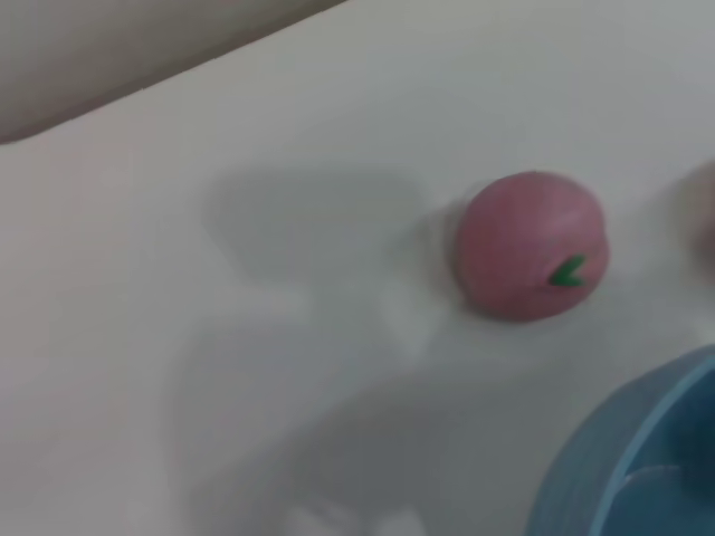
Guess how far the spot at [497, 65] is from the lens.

354 mm

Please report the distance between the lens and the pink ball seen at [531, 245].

274 mm

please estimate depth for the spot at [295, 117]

341 mm

